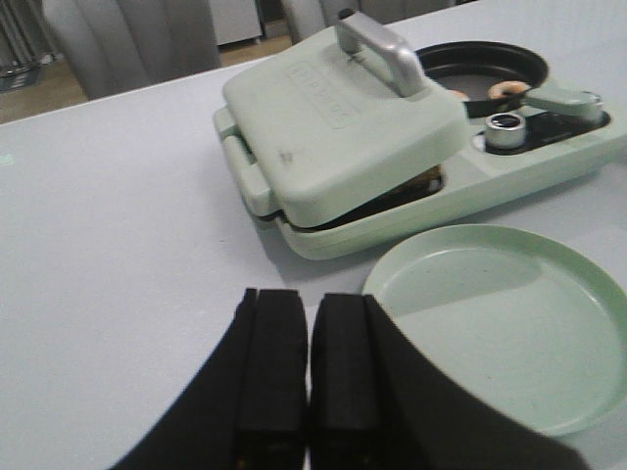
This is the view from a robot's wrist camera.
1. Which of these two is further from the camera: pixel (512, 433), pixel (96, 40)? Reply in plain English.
As for pixel (512, 433) and pixel (96, 40), the farther away is pixel (96, 40).
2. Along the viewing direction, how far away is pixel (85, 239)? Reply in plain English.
Pixel (85, 239) sits 506 millimeters from the camera.
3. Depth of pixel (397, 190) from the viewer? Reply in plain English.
Judging by eye, pixel (397, 190) is 394 millimeters from the camera.
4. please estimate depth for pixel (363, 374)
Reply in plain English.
Judging by eye, pixel (363, 374) is 87 millimeters from the camera.
